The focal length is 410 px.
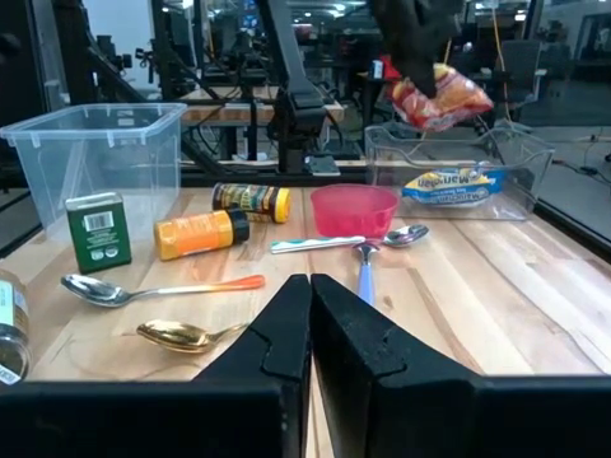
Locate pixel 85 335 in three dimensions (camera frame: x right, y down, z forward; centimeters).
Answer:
(-19.6, 9.5, 35.4)

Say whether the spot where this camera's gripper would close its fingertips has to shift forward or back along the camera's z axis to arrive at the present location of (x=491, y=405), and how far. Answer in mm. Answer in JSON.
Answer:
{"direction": "back", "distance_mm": 75}

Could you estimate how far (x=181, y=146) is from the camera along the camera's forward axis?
0.73m

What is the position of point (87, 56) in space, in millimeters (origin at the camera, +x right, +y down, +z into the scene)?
(-360, -284, 650)

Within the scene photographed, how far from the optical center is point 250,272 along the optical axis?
466mm

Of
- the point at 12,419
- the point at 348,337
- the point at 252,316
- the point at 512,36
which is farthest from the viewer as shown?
the point at 512,36

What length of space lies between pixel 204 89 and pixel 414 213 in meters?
1.58

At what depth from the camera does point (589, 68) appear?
15.704 ft

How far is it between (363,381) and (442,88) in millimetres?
592

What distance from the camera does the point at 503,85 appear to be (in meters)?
4.91

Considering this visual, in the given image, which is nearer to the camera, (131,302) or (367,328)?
(367,328)

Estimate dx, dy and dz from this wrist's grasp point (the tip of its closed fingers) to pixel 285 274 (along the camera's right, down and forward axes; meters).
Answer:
(-0.027, 0.033, 0.356)

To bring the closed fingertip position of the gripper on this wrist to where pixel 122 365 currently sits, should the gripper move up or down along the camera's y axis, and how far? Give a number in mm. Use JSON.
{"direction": "down", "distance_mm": 92}

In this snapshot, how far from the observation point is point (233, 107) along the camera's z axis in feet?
5.73

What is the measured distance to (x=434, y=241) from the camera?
22.05 inches

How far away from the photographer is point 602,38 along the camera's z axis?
15.295 ft

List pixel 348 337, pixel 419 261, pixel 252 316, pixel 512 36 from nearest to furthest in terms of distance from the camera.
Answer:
pixel 348 337 → pixel 252 316 → pixel 419 261 → pixel 512 36

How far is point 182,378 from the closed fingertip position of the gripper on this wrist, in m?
0.25

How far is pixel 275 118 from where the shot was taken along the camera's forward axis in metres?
0.74

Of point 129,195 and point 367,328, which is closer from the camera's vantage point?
point 367,328

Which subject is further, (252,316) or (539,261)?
(539,261)

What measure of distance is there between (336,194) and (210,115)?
1283 mm

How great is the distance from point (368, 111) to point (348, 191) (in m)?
4.47

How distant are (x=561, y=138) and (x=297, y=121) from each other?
5.40 metres

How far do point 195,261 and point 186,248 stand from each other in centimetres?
1.9

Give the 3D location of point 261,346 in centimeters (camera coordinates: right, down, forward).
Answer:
(-0.7, 1.9, 6.7)

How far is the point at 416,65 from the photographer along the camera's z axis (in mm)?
555
